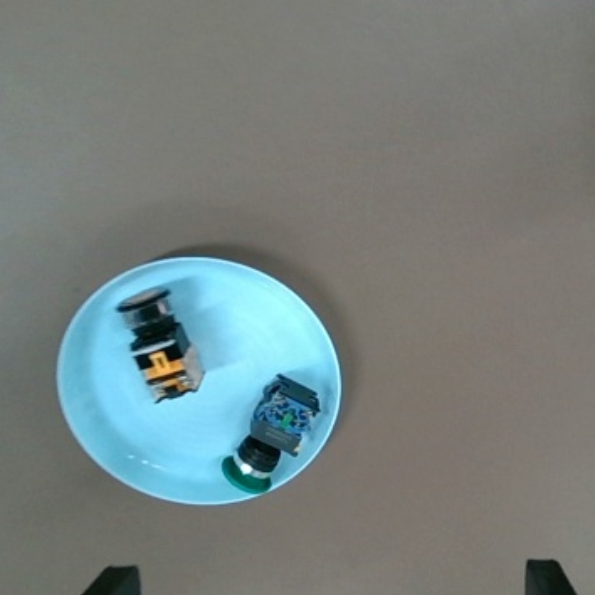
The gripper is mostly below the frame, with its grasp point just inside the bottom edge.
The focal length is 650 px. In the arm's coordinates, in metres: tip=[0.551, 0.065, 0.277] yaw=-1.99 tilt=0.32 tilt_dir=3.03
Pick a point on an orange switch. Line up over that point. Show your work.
Orange switch: at (158, 352)
Where the gripper would land: (317, 258)
Error right in the image ≈ -0.100 m
Error up in the image ≈ -0.043 m
Image right, in the arm's axes = (cos(yaw), sin(yaw)) = (cos(-1.99), sin(-1.99)) = (-0.407, -0.913)
Image up, in the arm's axes = (-sin(yaw), cos(yaw)) = (0.913, -0.407)
Move = error right * image right + error up * image up = -0.100 * (-0.407, -0.913) + (-0.043) * (0.913, -0.407) = (0.001, 0.109) m
Target = tip + move = (0.551, 0.065) + (0.001, 0.109) = (0.552, 0.174) m
Length of the move = sqrt(0.001^2 + 0.109^2) = 0.109 m
Lined up before moving (within 0.02 m)? 0.109 >= 0.02, so no
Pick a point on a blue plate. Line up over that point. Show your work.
Blue plate: at (239, 325)
Where the gripper would land: (317, 258)
Error right in the image ≈ -0.055 m
Error up in the image ≈ -0.042 m
Image right, in the arm's axes = (cos(yaw), sin(yaw)) = (cos(-1.99), sin(-1.99)) = (-0.407, -0.913)
Image up, in the arm's axes = (-sin(yaw), cos(yaw)) = (0.913, -0.407)
Move = error right * image right + error up * image up = -0.055 * (-0.407, -0.913) + (-0.042) * (0.913, -0.407) = (-0.016, 0.067) m
Target = tip + move = (0.551, 0.065) + (-0.016, 0.067) = (0.535, 0.132) m
Length of the move = sqrt((-0.016)^2 + 0.067^2) = 0.069 m
Lined up before moving (within 0.02 m)? 0.069 >= 0.02, so no
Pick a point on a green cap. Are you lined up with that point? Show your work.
Green cap: at (276, 429)
Where the gripper would land: (317, 258)
Error right in the image ≈ -0.034 m
Error up in the image ≈ -0.106 m
Image right, in the arm's axes = (cos(yaw), sin(yaw)) = (cos(-1.99), sin(-1.99)) = (-0.407, -0.913)
Image up, in the arm's axes = (-sin(yaw), cos(yaw)) = (0.913, -0.407)
Move = error right * image right + error up * image up = -0.034 * (-0.407, -0.913) + (-0.106) * (0.913, -0.407) = (-0.083, 0.074) m
Target = tip + move = (0.551, 0.065) + (-0.083, 0.074) = (0.468, 0.139) m
Length of the move = sqrt((-0.083)^2 + 0.074^2) = 0.111 m
Lined up (within 0.02 m)? 0.111 >= 0.02, so no
